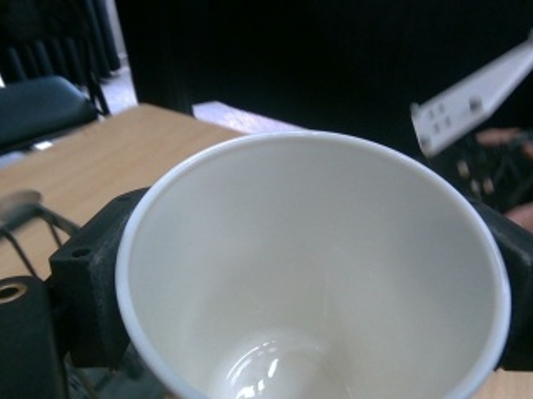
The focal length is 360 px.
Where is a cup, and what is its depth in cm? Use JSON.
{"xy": [313, 266], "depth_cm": 11.0}
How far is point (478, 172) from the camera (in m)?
0.221
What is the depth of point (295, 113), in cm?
133.1
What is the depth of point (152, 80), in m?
1.340
